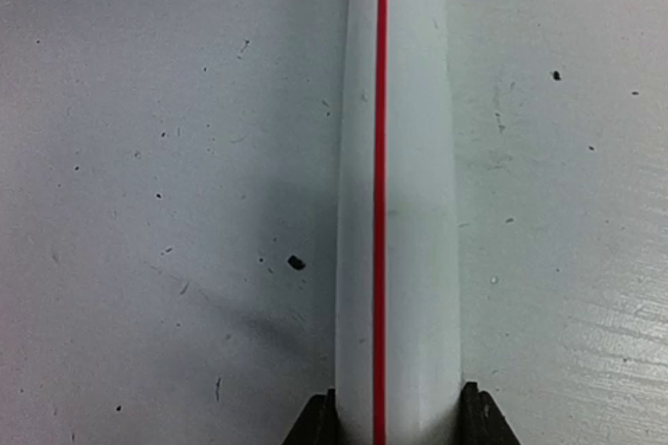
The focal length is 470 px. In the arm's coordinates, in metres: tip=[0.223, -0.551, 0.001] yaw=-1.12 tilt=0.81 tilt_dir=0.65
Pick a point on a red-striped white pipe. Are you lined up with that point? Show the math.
Red-striped white pipe: pixel (397, 384)
Where the gripper would land, going straight down: (407, 410)
Gap right in the image ~ 0.000 m
Gap up in the image ~ 0.007 m
Image right, in the arm's axes = (cos(yaw), sin(yaw)) = (cos(-1.12), sin(-1.12)) = (0.436, -0.900)
Image up, in the arm's axes = (-sin(yaw), cos(yaw)) = (0.900, 0.436)
Move = gap right * image right + gap up * image up = 0.000 * (0.436, -0.900) + 0.007 * (0.900, 0.436) = (0.006, 0.003) m
Target = tip + move = (0.223, -0.551) + (0.006, 0.003) = (0.229, -0.548) m
Distance to move = sqrt(0.006**2 + 0.003**2) = 0.007 m
Lined up (within 0.02 m)? 0.007 < 0.02, so yes
